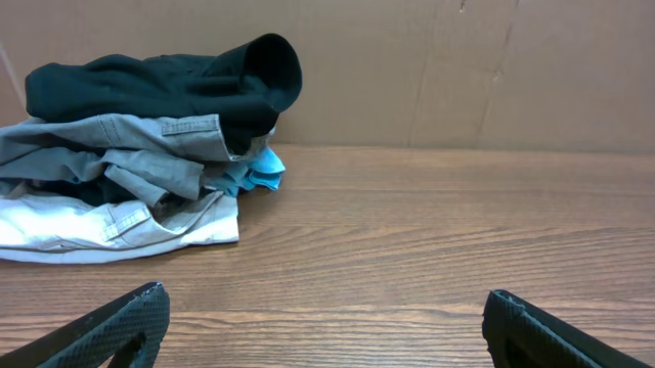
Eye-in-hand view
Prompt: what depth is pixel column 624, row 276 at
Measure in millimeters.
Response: 365 millimeters

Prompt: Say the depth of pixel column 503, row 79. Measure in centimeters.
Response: 60.9 centimeters

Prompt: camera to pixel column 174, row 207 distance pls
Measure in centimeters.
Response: 37.2 centimeters

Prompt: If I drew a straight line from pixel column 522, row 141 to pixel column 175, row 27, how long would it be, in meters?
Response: 0.675 meters

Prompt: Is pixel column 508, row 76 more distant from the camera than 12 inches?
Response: Yes

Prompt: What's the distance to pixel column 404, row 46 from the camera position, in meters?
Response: 0.555 meters

